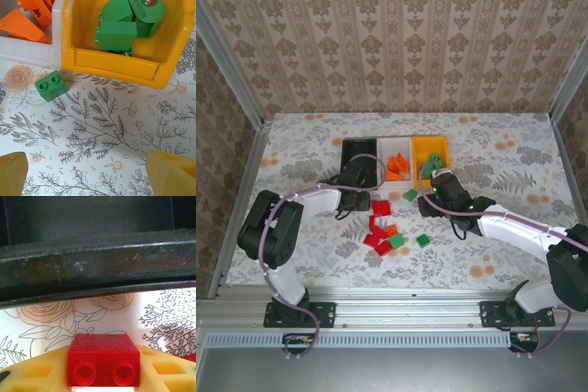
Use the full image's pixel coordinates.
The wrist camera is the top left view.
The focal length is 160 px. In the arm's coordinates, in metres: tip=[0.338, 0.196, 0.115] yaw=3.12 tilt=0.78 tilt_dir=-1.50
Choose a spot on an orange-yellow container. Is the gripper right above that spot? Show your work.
Orange-yellow container: pixel (116, 61)
Going straight down, the gripper lands at: (94, 155)
Offset right in the image ~ 0.030 m
Offset up in the image ~ 0.098 m
Image right, in the arm's axes = (cos(yaw), sin(yaw)) = (cos(3.12), sin(3.12)) = (-1.000, 0.022)
Image up, in the arm's axes = (-sin(yaw), cos(yaw)) = (-0.022, -1.000)
Move = offset right * image right + offset up * image up = 0.030 * (-1.000, 0.022) + 0.098 * (-0.022, -1.000) = (-0.032, -0.097) m
Goal = tip + move = (0.338, 0.196) + (-0.032, -0.097) = (0.306, 0.099) m
Distance to move = sqrt((-0.032)**2 + (-0.097)**2) = 0.102 m
Lined up (within 0.02 m)? 0.102 >= 0.02, so no
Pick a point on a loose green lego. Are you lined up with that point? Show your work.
Loose green lego: pixel (51, 85)
Going straight down, the gripper lands at: (94, 155)
Offset right in the image ~ -0.046 m
Offset up in the image ~ 0.079 m
Image right, in the arm's axes = (cos(yaw), sin(yaw)) = (cos(3.12), sin(3.12)) = (-1.000, 0.022)
Image up, in the arm's axes = (-sin(yaw), cos(yaw)) = (-0.022, -1.000)
Move = offset right * image right + offset up * image up = -0.046 * (-1.000, 0.022) + 0.079 * (-0.022, -1.000) = (0.044, -0.080) m
Goal = tip + move = (0.338, 0.196) + (0.044, -0.080) = (0.382, 0.116) m
Distance to move = sqrt(0.044**2 + (-0.080)**2) = 0.091 m
Lined up (within 0.02 m)? 0.091 >= 0.02, so no
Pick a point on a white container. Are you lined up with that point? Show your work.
White container: pixel (14, 46)
Going straight down, the gripper lands at: (94, 155)
Offset right in the image ~ -0.090 m
Offset up in the image ~ 0.126 m
Image right, in the arm's axes = (cos(yaw), sin(yaw)) = (cos(3.12), sin(3.12)) = (-1.000, 0.022)
Image up, in the arm's axes = (-sin(yaw), cos(yaw)) = (-0.022, -1.000)
Move = offset right * image right + offset up * image up = -0.090 * (-1.000, 0.022) + 0.126 * (-0.022, -1.000) = (0.087, -0.128) m
Goal = tip + move = (0.338, 0.196) + (0.087, -0.128) = (0.425, 0.068) m
Distance to move = sqrt(0.087**2 + (-0.128)**2) = 0.155 m
Lined up (within 0.02 m)? 0.155 >= 0.02, so no
